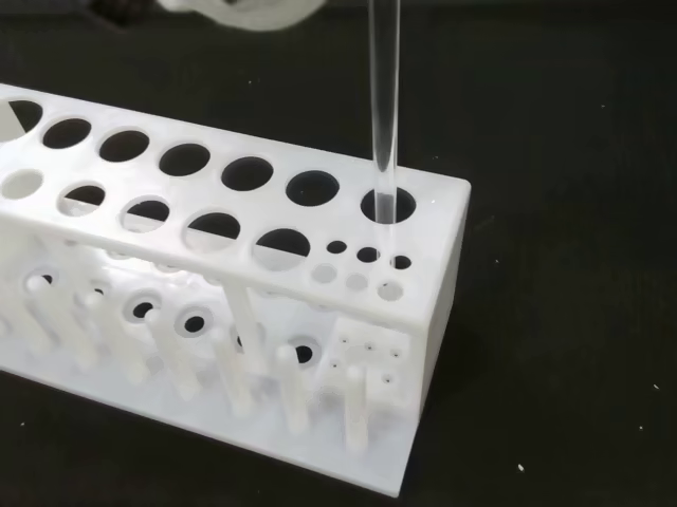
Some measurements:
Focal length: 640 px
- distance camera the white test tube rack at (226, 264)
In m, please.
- About 0.232 m
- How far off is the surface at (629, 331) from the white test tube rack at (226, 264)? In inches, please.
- About 7.8 in
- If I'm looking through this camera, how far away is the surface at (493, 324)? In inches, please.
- About 12.4 in
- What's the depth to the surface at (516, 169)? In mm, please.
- About 377 mm
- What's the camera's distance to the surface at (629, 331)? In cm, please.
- About 31.0 cm
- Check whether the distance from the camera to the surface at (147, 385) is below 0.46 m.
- Yes
